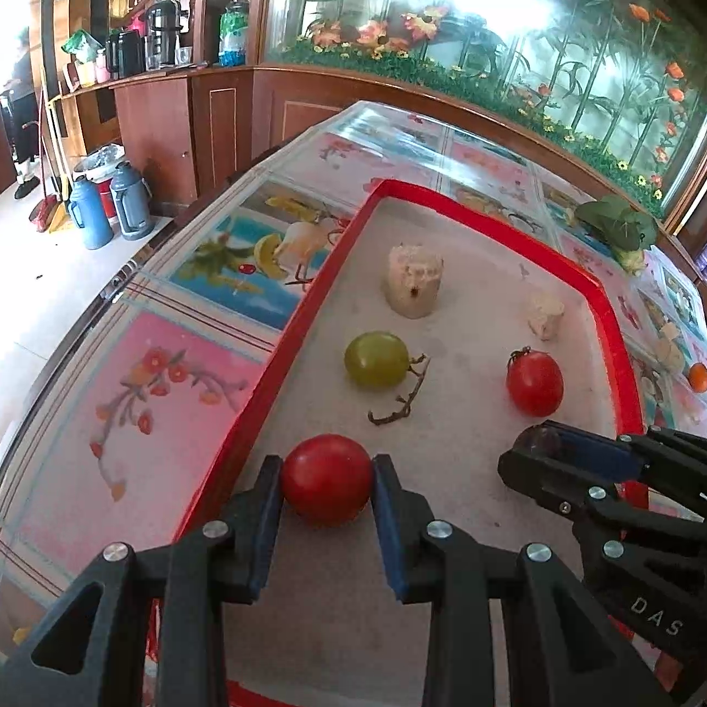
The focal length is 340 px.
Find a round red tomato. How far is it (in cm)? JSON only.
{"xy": [326, 480], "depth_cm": 10.0}
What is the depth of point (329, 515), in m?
0.102
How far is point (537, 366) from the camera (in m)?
0.140
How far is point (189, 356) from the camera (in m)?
0.145
